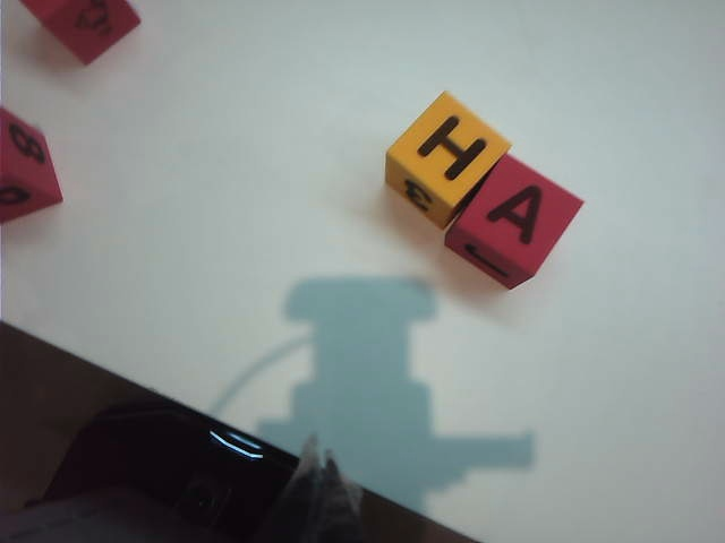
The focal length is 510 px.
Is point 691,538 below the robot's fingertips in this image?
Yes.
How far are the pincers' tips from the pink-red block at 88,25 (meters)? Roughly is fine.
About 0.35 m.
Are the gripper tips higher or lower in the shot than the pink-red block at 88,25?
Lower.
